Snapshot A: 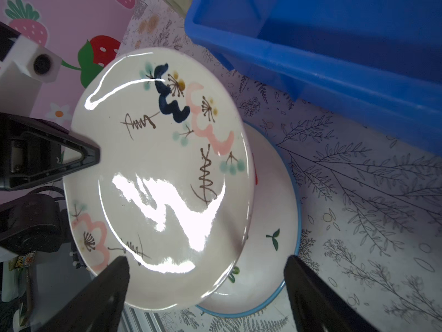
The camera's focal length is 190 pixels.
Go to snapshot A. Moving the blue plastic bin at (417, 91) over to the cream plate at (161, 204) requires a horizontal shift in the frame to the left.
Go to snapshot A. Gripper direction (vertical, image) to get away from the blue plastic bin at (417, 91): down.
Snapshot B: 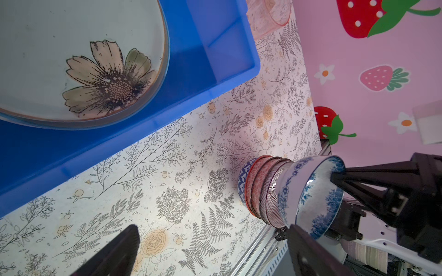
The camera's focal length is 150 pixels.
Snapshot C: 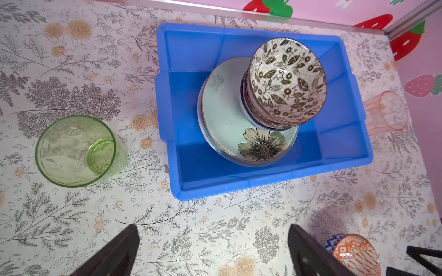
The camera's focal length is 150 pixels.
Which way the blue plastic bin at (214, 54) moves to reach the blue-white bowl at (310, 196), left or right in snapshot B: right.
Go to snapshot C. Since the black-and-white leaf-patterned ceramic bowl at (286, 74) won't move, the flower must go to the right in the image to meet it.
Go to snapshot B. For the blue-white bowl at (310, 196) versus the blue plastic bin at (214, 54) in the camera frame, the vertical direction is down.
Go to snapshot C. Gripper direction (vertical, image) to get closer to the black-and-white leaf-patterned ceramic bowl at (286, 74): up.
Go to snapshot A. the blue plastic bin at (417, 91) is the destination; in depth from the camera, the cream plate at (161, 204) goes closer
